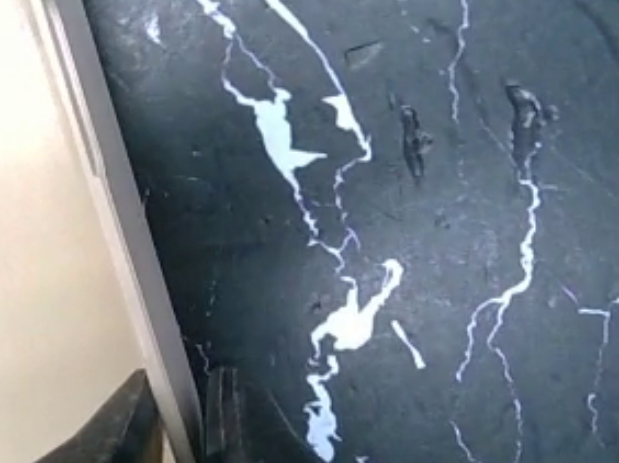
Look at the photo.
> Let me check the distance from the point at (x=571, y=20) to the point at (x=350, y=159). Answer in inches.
Approx. 1.9 in
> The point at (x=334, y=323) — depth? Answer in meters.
Approx. 0.170 m
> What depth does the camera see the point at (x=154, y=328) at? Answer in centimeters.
Approx. 12.8 cm
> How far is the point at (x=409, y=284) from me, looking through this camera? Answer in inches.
Approx. 6.7 in
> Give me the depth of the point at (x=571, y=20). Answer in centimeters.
Approx. 16.6 cm
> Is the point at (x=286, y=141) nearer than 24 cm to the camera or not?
Yes
